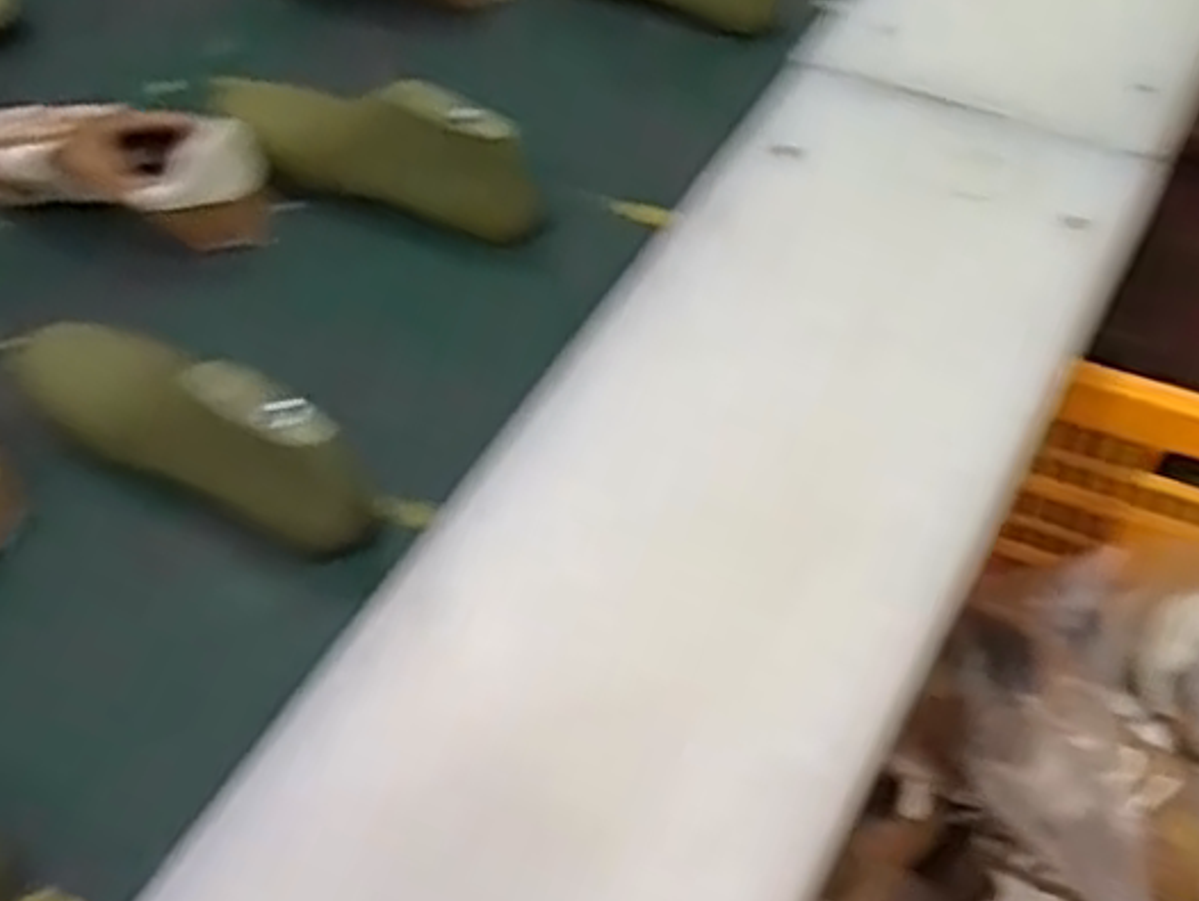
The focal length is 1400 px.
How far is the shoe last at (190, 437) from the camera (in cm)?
74.2
